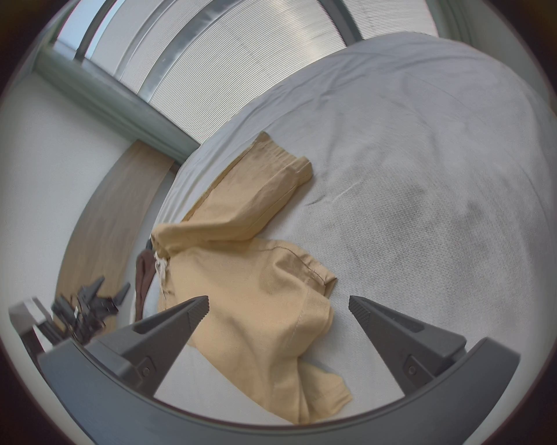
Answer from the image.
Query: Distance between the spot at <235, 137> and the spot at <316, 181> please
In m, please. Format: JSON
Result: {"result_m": 0.46}
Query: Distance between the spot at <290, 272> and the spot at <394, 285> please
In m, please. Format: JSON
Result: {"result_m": 0.09}
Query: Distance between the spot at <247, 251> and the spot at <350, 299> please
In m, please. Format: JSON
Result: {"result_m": 0.14}
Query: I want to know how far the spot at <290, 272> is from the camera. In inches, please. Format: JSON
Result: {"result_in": 6}
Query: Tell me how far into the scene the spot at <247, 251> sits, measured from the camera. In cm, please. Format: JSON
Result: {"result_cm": 20}
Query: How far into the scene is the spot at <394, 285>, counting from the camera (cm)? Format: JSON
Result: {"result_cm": 10}
